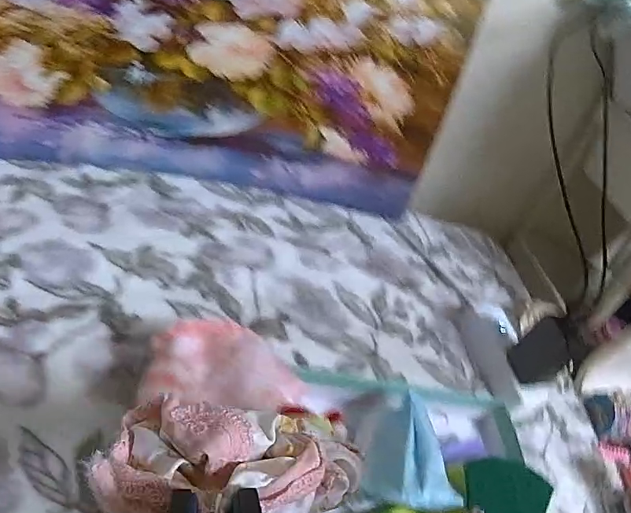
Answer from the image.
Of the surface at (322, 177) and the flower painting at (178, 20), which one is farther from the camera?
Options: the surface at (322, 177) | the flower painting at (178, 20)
the surface at (322, 177)
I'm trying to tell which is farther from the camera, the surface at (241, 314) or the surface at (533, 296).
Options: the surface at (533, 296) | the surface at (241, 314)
the surface at (533, 296)
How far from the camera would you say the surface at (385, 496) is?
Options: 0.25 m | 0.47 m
0.25 m
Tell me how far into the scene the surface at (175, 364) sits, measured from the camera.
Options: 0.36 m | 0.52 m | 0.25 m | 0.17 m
0.25 m
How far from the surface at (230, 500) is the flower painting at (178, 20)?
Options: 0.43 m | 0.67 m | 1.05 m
0.43 m
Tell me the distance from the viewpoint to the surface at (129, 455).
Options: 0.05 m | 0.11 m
0.11 m
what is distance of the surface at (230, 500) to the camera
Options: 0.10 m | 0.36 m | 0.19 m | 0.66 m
0.10 m
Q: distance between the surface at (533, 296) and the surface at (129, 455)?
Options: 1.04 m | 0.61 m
0.61 m
